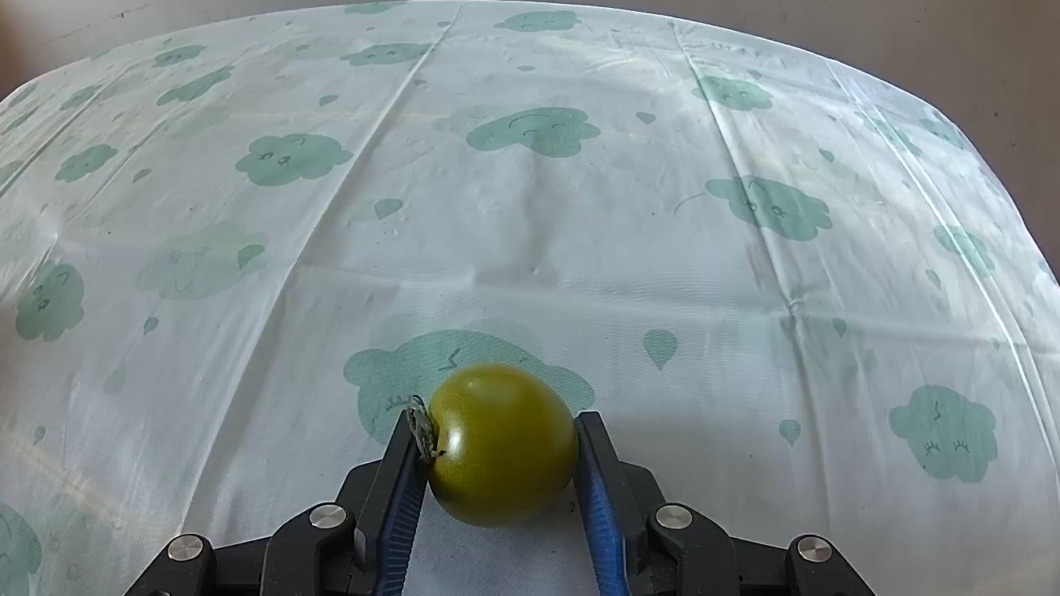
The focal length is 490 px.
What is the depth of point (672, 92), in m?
0.262
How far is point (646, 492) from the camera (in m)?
0.083
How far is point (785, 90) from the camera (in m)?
0.283
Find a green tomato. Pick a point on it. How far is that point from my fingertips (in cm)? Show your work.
Where the fingertips would meet: pixel (500, 432), depth ≈ 12.9 cm
Green tomato: pixel (505, 432), depth ≈ 9.6 cm
Ahead = object depth − fingertip depth = 9.6 − 12.9 = -3.3 cm
Right of the fingertips ≈ 0.1 cm
Down from the fingertips ≈ -1.0 cm
Straight-line distance = √(ahead² + right² + down²) = √((-3.3)² + 0.1² + (-1.0)²) = 3.4 cm
